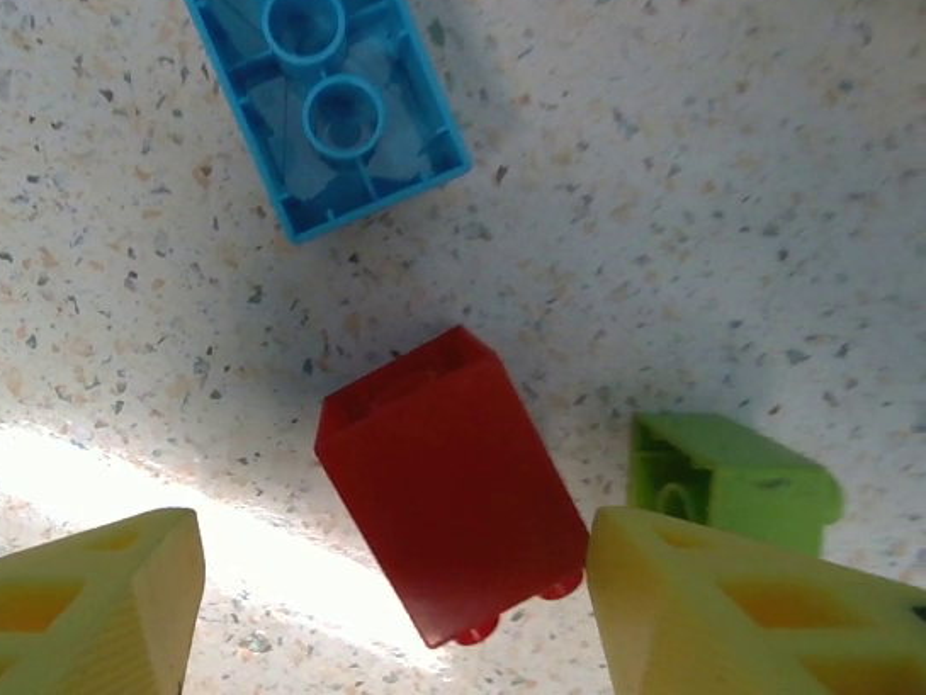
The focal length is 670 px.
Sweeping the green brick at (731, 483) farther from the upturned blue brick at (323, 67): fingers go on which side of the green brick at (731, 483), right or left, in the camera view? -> left
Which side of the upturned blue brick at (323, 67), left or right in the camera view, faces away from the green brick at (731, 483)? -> left
